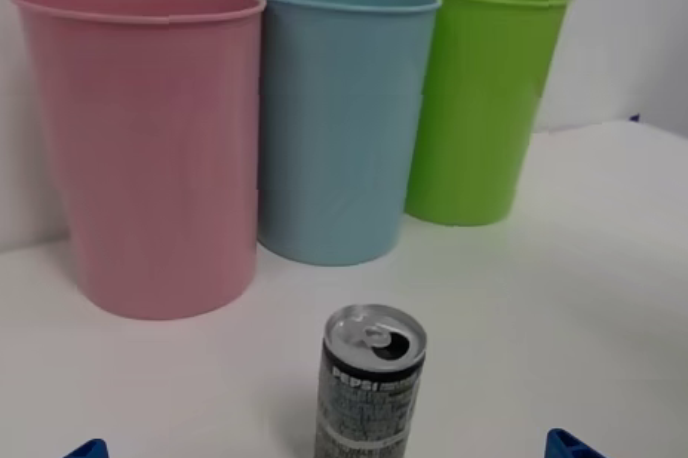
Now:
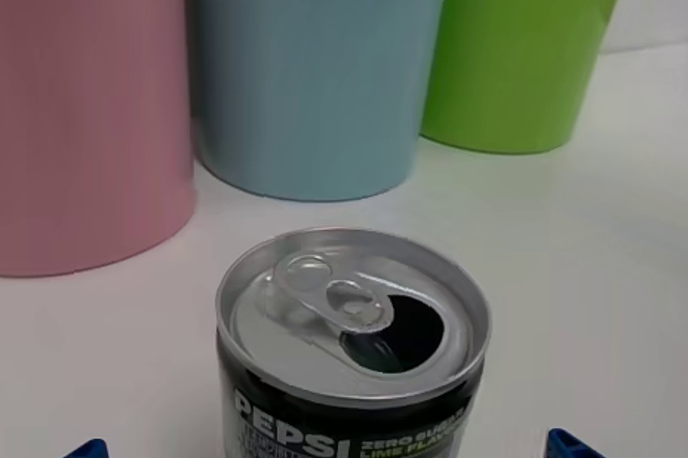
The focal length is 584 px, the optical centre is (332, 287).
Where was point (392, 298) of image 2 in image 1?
[390, 333]
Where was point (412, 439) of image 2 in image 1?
[398, 383]
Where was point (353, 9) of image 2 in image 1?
[360, 152]
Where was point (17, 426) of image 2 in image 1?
[185, 402]
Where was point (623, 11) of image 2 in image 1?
[559, 101]
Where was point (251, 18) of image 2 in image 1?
[297, 157]
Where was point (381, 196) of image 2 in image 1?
[378, 259]
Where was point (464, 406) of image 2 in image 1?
[417, 372]
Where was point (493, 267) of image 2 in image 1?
[449, 308]
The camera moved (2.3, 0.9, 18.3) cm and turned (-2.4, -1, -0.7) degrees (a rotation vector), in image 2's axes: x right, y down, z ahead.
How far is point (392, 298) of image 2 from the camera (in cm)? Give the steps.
Match in image 1: (390, 333)
Lens distortion: small
Corrected for the turn = (390, 333) rotated by (2.4, 1, 0.7) degrees = (400, 309)
Disparity in y = 309 − 298 = 11 px
Pixels from centre = 309 − 287 = 22 px
Depth = (focal length × move down − pixels from centre × move ahead) ÷ disparity = (584 × 0.9 − 22 × 18.3) ÷ 11 = (525.6 − 402.6) ÷ 11 = 123 ÷ 11 = 11.2 cm
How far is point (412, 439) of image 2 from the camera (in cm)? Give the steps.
Match in image 1: (398, 383)
Lens distortion: small
Corrected for the turn = (398, 383) rotated by (2.4, 1, 0.7) degrees = (407, 359)
Disparity in y = 359 − 439 = -80 px
Pixels from centre = 359 − 287 = 72 px
Depth = (focal length × move down − pixels from centre × move ahead) ÷ disparity = (584 × 0.9 − 72 × 18.3) ÷ (-80) = (525.6 − 1317.6) ÷ (-80) = -792 ÷ (-80) = 9.9 cm
